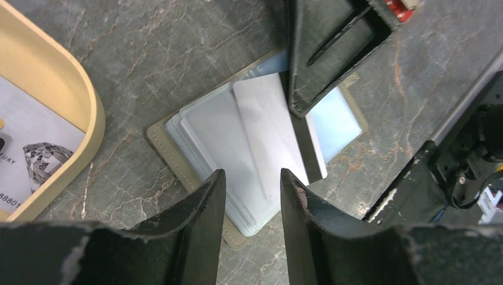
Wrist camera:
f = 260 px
Along the approach direction, how far is the beige oval plastic tray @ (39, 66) past the fingertips? Approximately 4.6 cm.
The gripper must shift which way to line up with the beige oval plastic tray, left or right? Left.
